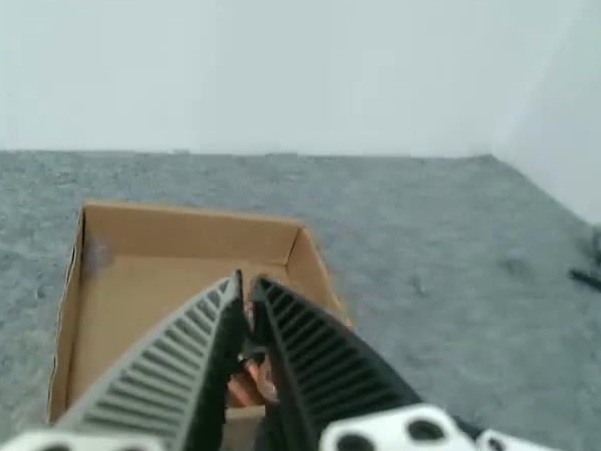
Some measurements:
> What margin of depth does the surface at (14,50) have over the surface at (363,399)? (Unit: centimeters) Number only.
29.5
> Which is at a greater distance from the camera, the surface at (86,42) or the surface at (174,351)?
surface at (86,42)
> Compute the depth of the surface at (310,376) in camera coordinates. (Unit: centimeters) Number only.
9.0
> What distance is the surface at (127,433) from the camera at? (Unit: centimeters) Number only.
7.2
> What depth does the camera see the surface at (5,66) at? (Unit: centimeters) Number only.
38.2
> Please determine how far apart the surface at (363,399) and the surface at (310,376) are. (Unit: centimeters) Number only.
1.2
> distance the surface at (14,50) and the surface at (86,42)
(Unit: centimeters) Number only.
5.7
